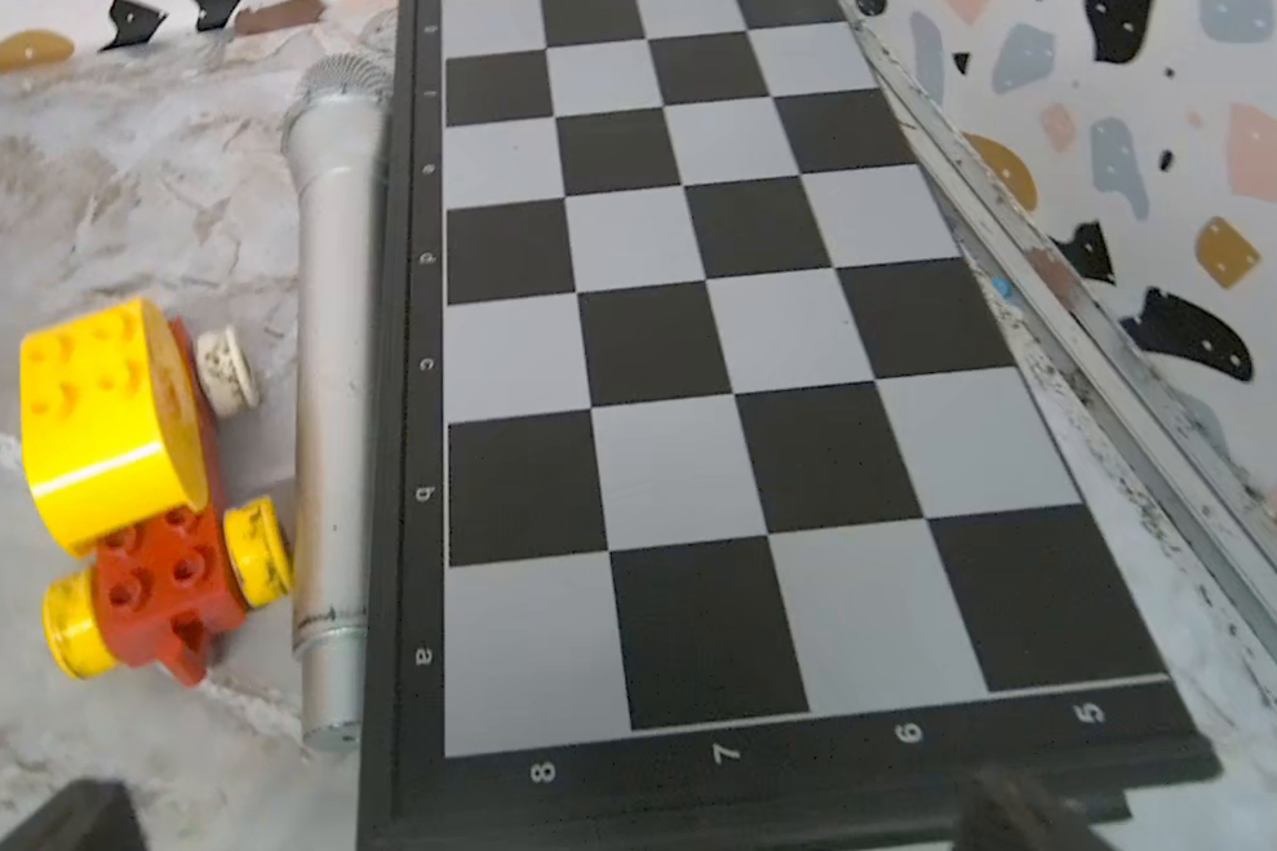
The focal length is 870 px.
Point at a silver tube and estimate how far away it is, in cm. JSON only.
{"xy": [341, 106], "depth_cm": 31.5}
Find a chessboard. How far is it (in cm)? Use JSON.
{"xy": [745, 579], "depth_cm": 20.9}
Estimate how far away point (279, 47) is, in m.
0.42
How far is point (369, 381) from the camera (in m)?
0.26
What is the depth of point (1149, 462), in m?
0.29
